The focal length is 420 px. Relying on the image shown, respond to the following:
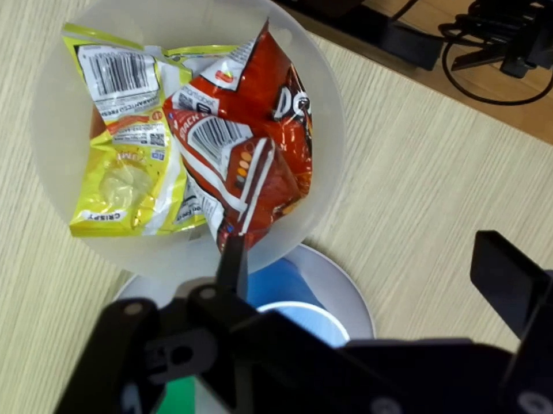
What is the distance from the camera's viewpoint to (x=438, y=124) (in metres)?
0.381

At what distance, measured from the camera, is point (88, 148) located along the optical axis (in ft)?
0.994

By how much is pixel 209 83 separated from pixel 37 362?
323 millimetres

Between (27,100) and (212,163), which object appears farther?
(27,100)

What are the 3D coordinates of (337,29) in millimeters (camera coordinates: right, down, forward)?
(151, -437, 1036)

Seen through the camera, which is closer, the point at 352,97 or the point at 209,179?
the point at 209,179

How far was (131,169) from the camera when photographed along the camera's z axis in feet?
0.957

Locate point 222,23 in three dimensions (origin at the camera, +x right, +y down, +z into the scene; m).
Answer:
(-0.040, -0.135, 0.311)

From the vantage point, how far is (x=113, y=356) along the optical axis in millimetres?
91

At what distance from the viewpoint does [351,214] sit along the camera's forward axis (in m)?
0.396

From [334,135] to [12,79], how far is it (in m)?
0.258

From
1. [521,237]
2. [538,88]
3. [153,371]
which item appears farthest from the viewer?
[538,88]

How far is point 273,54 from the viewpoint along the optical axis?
242 mm

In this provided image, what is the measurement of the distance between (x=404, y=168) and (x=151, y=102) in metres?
0.230

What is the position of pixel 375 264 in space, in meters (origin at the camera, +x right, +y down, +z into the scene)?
(0.097, 0.057, 0.413)

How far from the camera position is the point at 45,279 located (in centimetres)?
37.5

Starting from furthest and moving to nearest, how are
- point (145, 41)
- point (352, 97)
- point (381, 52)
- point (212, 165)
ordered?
point (381, 52) > point (352, 97) > point (145, 41) > point (212, 165)

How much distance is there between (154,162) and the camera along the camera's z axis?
29.7cm

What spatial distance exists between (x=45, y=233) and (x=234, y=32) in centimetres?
23.2

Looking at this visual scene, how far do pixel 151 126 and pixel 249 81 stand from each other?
0.090 metres

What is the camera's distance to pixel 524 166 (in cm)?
40.3

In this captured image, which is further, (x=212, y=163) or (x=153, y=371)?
(x=212, y=163)

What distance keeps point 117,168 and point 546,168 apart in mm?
388
